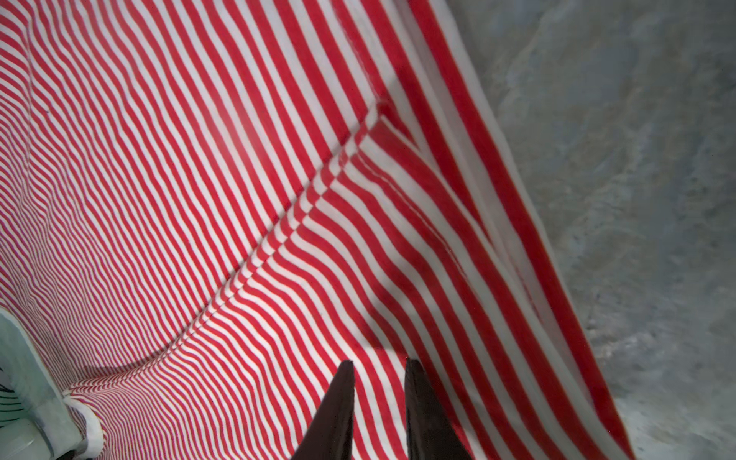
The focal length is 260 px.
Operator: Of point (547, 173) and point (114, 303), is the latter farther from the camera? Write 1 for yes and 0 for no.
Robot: 1
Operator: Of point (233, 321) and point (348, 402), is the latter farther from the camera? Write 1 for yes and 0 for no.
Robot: 0
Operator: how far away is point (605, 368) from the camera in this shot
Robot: 0.077 m
